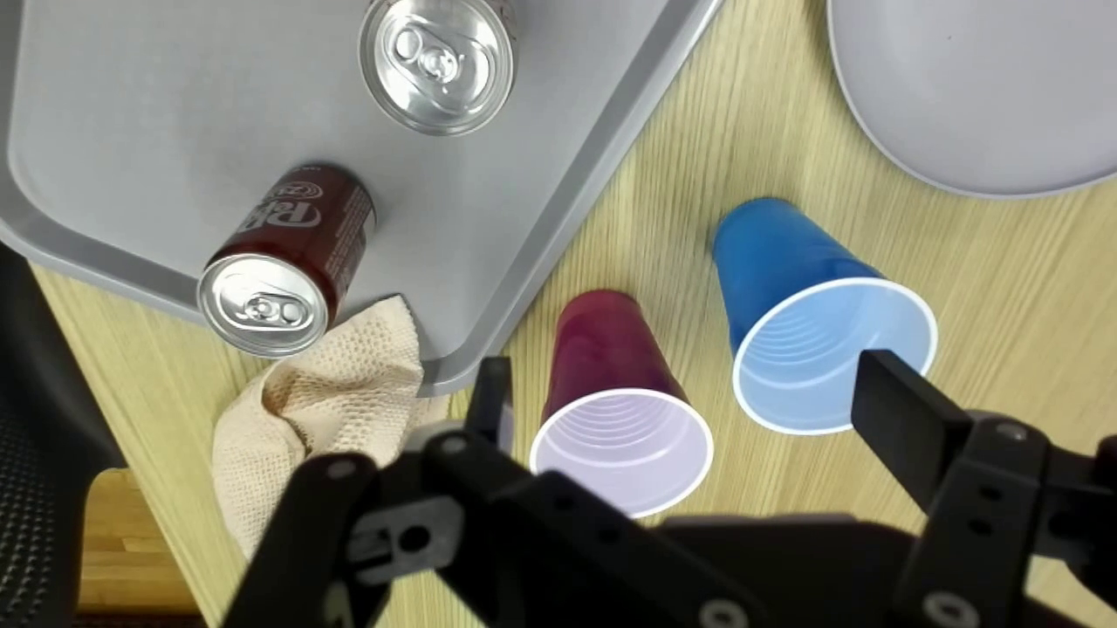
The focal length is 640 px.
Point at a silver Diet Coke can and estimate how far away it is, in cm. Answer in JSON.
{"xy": [436, 42], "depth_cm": 22.0}
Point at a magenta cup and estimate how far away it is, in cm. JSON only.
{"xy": [626, 439], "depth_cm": 37.8}
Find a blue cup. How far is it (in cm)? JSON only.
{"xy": [812, 328], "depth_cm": 36.1}
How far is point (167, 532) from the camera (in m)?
0.512
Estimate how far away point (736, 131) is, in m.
0.352
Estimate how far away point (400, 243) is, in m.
0.378
